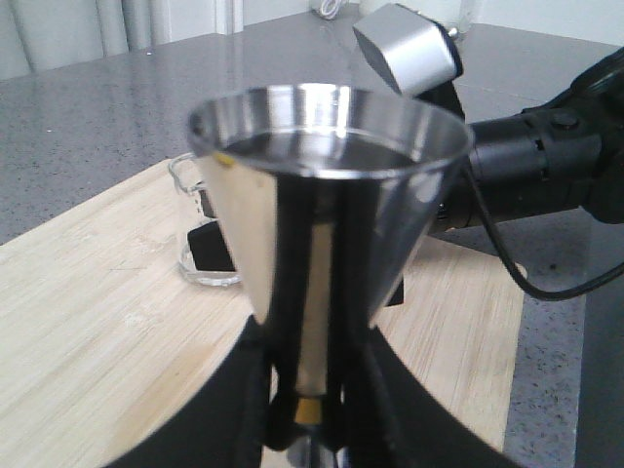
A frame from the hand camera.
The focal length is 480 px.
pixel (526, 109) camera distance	0.265 m.
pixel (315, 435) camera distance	0.090 m.
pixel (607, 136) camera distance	0.239 m.
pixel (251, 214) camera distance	0.071 m.
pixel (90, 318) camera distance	0.236 m.
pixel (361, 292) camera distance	0.082 m.
